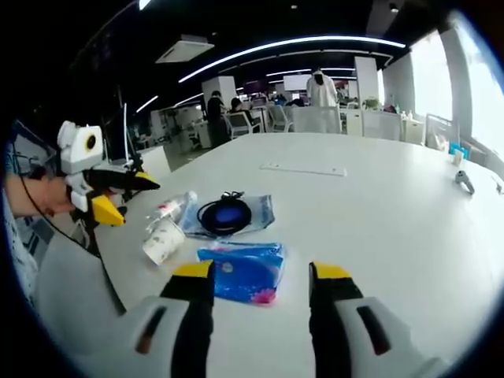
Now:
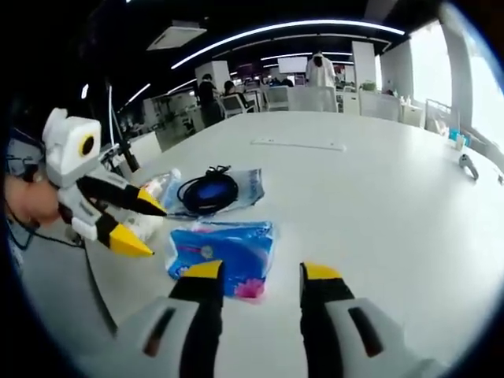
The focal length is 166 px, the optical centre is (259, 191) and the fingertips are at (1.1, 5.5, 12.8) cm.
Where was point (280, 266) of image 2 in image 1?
[289, 279]
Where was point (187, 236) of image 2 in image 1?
[209, 254]
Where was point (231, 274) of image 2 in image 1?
[246, 285]
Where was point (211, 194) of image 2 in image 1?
[227, 217]
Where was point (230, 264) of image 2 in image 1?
[247, 277]
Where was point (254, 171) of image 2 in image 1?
[265, 197]
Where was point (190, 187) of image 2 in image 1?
[207, 210]
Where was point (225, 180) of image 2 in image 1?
[239, 205]
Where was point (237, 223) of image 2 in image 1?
[252, 243]
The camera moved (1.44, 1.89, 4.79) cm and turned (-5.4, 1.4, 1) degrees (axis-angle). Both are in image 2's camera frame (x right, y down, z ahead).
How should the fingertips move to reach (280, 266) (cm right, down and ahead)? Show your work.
In image 1: (289, 279)
Lens distortion: too large to triangulate
Depth by eye ≈ 18.0 cm
Right of the camera ≈ 2.6 cm
Down from the camera ≈ 8.9 cm
Offset = (right, down, depth) - fingertips = (2.6, 8.9, 18.0) - (1.1, 5.5, 12.8) = (1.5, 3.4, 5.2) cm
If I closed now, would that point be between the fingertips? no
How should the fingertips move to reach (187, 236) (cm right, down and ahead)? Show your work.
In image 1: (209, 254)
Lens distortion: too large to triangulate
Depth by eye ≈ 19.1 cm
Right of the camera ≈ -9.2 cm
Down from the camera ≈ 5.7 cm
Offset = (right, down, depth) - fingertips = (-9.2, 5.7, 19.1) - (1.1, 5.5, 12.8) = (-10.3, 0.2, 6.3) cm
If I closed now, would that point be between the fingertips? no
